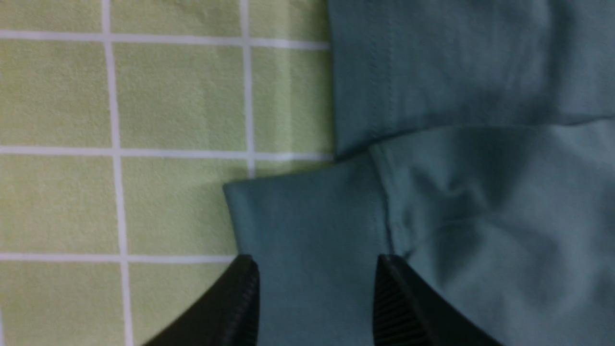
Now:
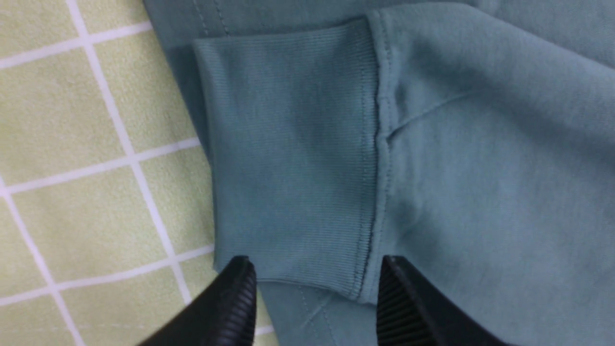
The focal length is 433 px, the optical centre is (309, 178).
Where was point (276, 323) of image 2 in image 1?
out of view
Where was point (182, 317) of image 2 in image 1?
on the gripper
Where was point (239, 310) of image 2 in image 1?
on the gripper
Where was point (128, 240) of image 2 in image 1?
out of view
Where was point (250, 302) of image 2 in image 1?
on the gripper
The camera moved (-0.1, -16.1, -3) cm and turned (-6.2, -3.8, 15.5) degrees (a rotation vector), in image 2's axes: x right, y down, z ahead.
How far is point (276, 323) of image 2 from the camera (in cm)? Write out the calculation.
Match in image 1: out of view, so can't triangulate
Depth ≈ 16.6 cm
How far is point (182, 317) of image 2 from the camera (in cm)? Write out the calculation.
Match in image 1: it moves with the camera, so can't triangulate
Depth ≈ 8.3 cm
